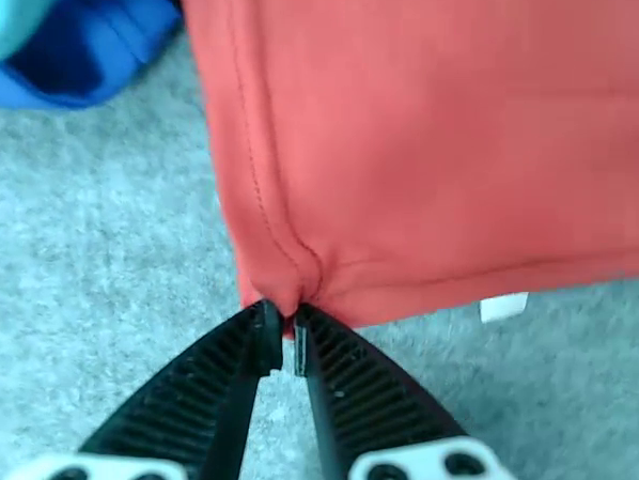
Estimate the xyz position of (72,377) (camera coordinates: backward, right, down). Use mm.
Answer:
(-172, -88, 49)

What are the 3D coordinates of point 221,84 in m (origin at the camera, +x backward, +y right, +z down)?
(-0.130, -0.026, -0.042)

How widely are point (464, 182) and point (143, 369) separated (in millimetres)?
124

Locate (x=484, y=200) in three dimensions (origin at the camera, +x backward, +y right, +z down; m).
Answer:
(-0.141, 0.047, -0.011)

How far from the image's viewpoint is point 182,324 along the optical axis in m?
0.165

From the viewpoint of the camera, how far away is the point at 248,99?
13.0 cm

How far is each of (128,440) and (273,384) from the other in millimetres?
96

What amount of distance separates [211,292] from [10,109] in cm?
8.1

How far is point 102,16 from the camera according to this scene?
0.123 metres

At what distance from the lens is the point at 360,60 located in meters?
0.127

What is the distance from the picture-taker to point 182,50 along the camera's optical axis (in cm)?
13.6

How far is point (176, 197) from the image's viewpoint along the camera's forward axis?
15.0cm

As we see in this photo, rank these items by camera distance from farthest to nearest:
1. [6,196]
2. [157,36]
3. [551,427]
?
[551,427]
[6,196]
[157,36]

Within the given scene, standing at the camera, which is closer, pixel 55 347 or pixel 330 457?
pixel 330 457

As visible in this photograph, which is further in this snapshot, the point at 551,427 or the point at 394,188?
the point at 551,427

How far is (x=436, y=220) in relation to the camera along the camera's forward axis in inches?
5.58

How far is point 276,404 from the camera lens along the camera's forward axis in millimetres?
176

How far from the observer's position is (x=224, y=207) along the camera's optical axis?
0.459 ft

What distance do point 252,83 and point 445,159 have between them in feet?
0.186

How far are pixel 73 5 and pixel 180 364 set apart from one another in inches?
3.69

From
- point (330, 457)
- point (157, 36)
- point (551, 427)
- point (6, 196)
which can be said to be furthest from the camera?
point (551, 427)

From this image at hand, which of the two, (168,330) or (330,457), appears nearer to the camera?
(330,457)

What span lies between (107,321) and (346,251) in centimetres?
8.6
